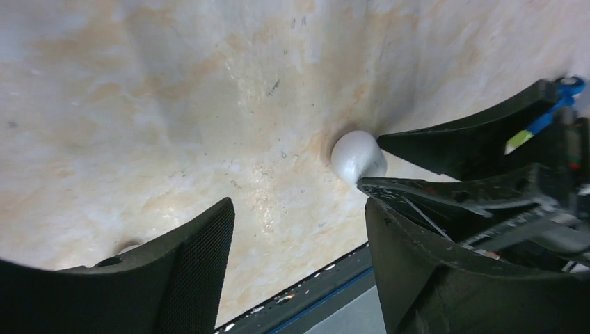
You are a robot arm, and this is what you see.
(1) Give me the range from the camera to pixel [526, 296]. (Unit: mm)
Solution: 46 millimetres or so.
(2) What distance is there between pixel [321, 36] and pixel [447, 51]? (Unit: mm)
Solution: Around 134 millimetres, point to point.
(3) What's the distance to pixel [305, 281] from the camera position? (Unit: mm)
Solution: About 337 millimetres from the camera.
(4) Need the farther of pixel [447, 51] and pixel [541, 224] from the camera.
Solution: My answer is pixel [447, 51].
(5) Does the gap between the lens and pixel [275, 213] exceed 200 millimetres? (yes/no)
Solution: yes
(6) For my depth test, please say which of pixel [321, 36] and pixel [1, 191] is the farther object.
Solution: Pixel [321, 36] is the more distant one.
